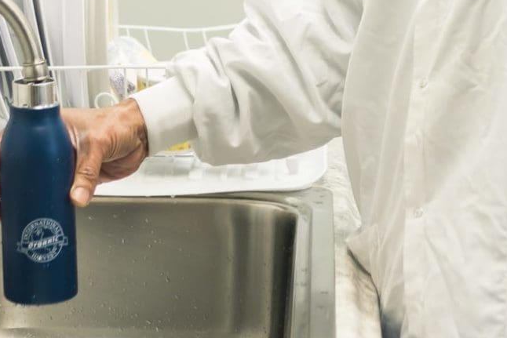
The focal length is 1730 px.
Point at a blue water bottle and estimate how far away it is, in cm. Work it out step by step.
Pixel: (38, 200)
Endpoints: (33, 83), (40, 303)
Span in pixels = sqrt((40 - 33)^2 + (303 - 83)^2) = 220 px
Actual span: about 21.2 cm
Distance from the camera = focal length * actual span / span in pixels = 1730 * 21.2 / 220 = 166.7 cm
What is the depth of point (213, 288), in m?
2.042
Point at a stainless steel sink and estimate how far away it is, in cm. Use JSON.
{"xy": [123, 309], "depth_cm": 204.4}
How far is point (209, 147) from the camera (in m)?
1.881
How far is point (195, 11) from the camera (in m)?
2.668
